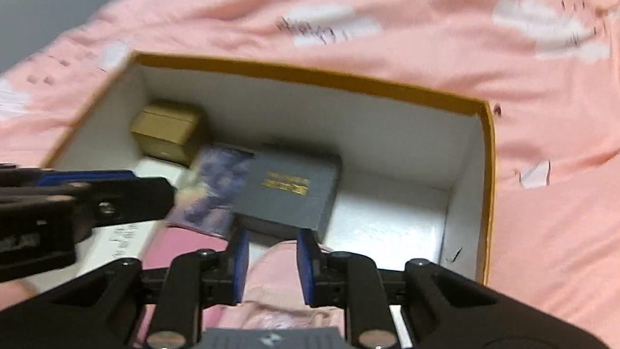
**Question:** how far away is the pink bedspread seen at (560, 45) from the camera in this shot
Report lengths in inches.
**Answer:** It's roughly 16.3 inches from the lens.

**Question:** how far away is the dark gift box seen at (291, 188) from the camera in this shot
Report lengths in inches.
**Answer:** It's roughly 11.5 inches from the lens.

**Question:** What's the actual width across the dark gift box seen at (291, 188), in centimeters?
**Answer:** Around 7.3 centimeters across.

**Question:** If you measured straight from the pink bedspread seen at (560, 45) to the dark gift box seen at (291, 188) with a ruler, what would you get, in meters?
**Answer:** The distance is about 0.495 meters.

